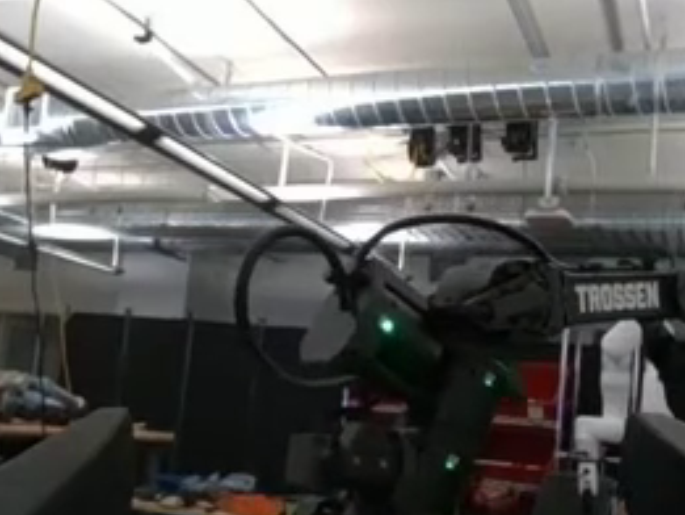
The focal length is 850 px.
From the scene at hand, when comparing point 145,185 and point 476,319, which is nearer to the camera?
point 476,319

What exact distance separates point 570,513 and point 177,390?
97.34 inches

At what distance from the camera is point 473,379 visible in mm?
513

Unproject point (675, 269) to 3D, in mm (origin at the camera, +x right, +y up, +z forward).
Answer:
(248, -10, 638)

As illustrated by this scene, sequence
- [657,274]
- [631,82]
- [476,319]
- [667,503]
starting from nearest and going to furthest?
1. [667,503]
2. [476,319]
3. [657,274]
4. [631,82]

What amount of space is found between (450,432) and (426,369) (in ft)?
0.130

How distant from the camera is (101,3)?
3806 mm

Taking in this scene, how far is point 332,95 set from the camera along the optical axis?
3862 millimetres

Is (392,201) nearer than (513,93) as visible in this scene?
No

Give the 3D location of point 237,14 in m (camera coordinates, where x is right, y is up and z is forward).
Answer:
(-0.468, 1.070, 3.829)

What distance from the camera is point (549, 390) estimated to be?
3.740 m

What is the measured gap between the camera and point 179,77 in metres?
4.364

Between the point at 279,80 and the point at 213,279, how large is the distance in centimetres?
153.6

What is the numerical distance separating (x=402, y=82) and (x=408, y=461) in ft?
11.110

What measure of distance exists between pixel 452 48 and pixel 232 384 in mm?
2115

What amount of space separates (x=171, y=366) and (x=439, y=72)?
224.3cm

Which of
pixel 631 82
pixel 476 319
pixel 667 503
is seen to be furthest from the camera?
pixel 631 82

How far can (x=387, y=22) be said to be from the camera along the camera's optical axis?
12.381 feet

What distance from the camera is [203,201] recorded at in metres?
5.273

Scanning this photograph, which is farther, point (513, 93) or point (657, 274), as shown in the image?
point (513, 93)

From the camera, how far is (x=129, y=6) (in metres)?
3.821

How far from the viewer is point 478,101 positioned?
3.695m

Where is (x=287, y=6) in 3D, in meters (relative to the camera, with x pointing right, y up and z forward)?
(-0.240, 1.075, 3.733)
